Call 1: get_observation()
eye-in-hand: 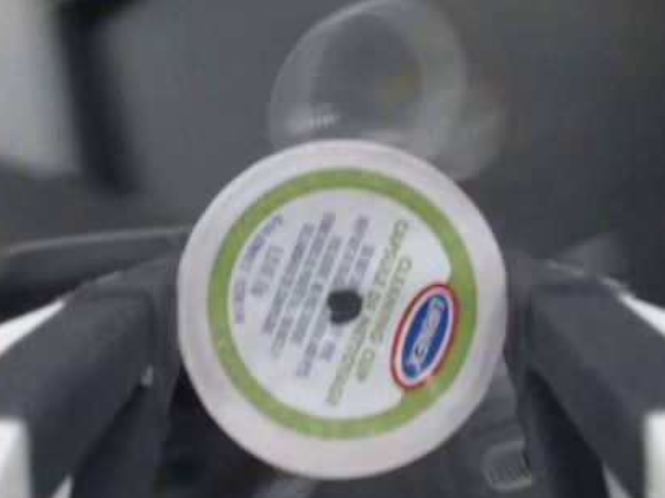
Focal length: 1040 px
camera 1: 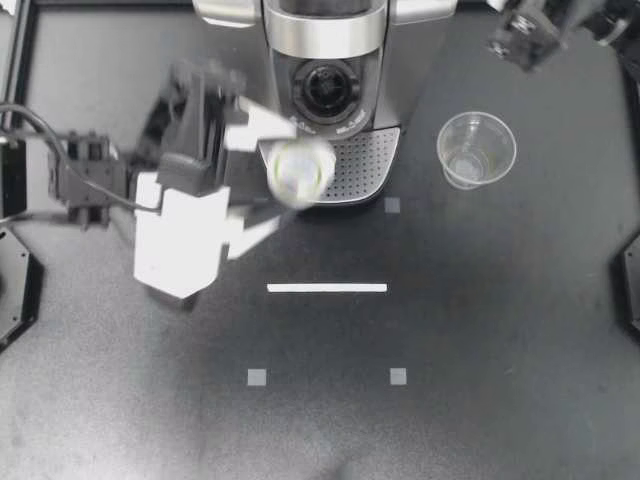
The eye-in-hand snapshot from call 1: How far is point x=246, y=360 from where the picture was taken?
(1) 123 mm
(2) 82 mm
1

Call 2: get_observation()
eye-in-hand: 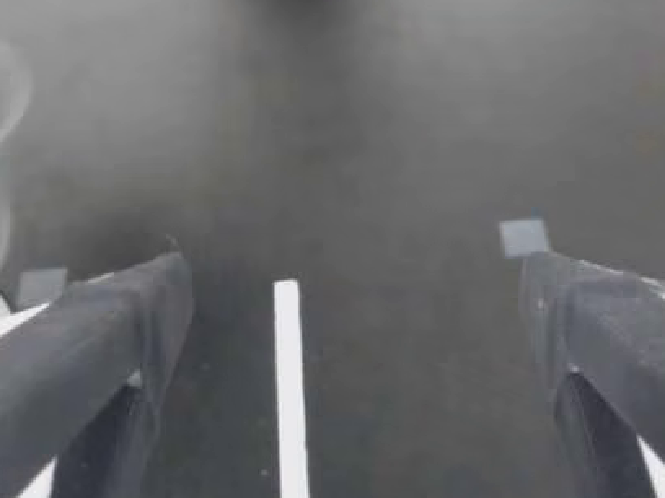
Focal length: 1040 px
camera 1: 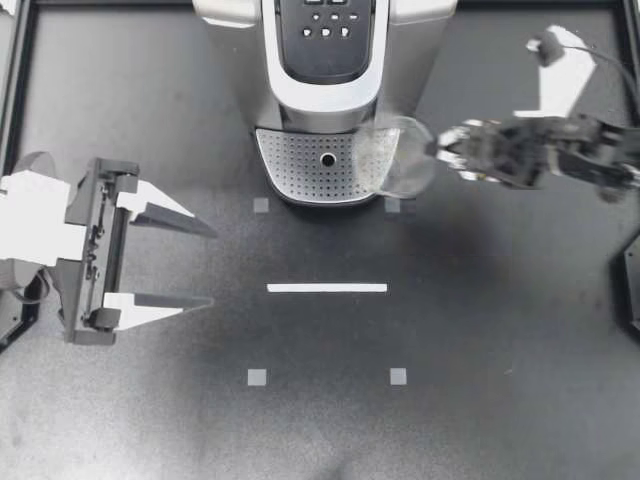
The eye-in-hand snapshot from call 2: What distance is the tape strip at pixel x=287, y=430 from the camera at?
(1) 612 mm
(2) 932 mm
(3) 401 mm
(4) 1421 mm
3

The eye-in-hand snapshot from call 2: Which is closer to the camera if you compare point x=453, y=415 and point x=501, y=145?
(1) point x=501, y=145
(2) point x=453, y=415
2

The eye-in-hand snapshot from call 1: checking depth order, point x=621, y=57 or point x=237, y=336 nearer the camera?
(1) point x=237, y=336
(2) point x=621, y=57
1

